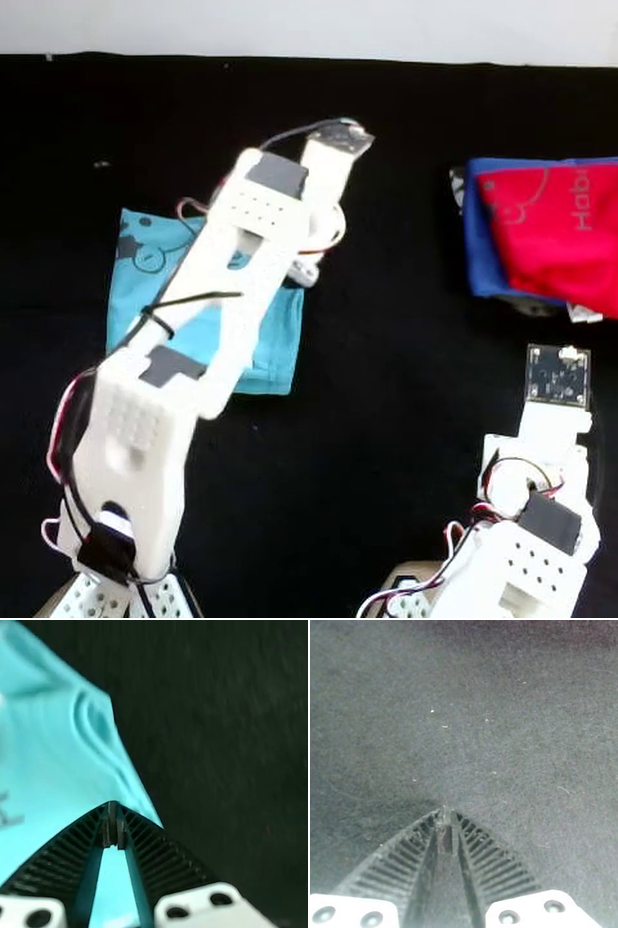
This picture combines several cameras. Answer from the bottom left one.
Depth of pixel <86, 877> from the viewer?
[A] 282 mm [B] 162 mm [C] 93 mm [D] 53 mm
[C]

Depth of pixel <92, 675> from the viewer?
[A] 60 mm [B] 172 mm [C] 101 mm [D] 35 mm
[B]

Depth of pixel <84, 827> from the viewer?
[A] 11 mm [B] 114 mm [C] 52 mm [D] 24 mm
[B]

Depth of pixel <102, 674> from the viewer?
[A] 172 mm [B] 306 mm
[A]

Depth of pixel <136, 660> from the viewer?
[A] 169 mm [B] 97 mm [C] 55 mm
[A]

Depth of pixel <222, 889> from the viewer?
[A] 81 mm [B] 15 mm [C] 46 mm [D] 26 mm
[A]

